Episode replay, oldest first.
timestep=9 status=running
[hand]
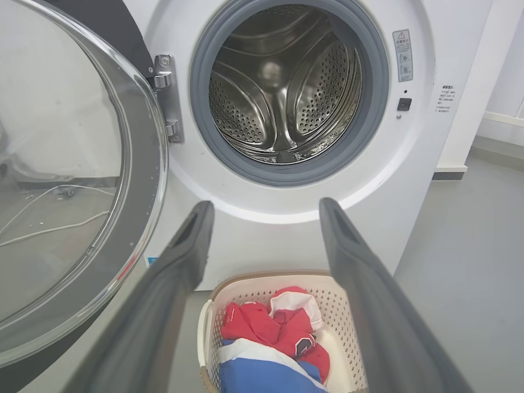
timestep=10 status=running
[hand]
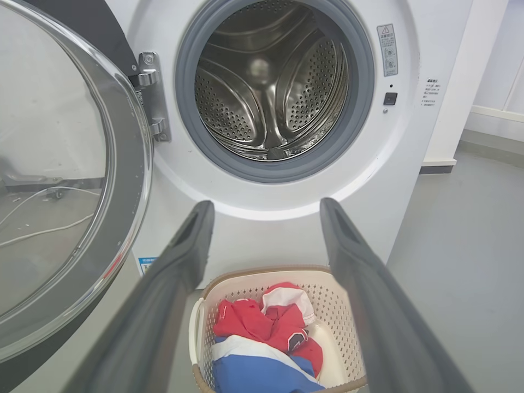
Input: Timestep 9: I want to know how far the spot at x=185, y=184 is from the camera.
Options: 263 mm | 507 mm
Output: 507 mm
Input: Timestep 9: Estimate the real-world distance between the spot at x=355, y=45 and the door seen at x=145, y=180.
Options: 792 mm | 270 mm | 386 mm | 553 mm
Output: 386 mm
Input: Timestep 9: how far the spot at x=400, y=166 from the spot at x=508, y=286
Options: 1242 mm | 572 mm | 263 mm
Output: 572 mm
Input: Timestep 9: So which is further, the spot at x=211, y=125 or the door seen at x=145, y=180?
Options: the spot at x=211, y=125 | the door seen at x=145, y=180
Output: the spot at x=211, y=125
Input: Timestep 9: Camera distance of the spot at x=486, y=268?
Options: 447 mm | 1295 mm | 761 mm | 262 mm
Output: 761 mm
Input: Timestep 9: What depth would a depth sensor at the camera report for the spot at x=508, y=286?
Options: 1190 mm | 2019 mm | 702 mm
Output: 702 mm
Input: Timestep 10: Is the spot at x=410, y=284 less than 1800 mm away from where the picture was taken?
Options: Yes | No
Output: Yes
